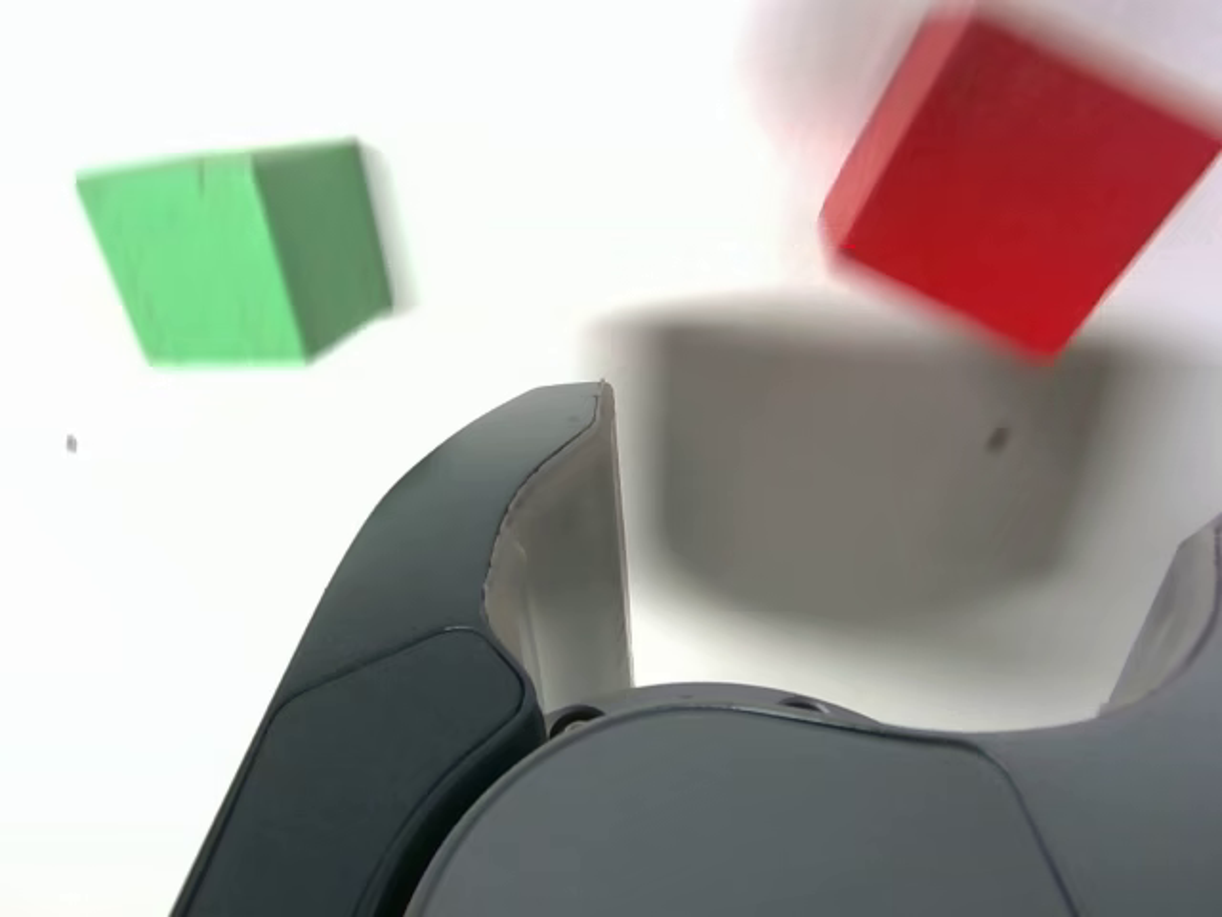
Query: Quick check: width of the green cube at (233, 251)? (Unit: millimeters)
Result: ~55 mm.
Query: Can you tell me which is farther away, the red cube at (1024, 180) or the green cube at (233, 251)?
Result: The green cube.
